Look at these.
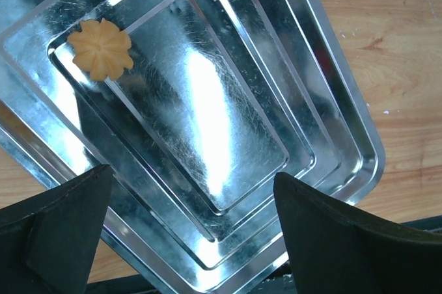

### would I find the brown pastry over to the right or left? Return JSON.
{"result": "left"}

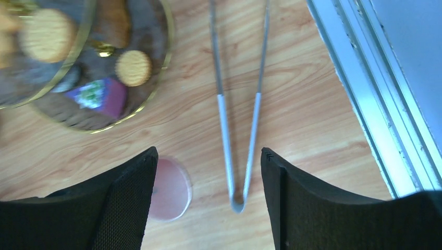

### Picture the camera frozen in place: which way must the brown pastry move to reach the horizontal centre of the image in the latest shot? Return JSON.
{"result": "right"}

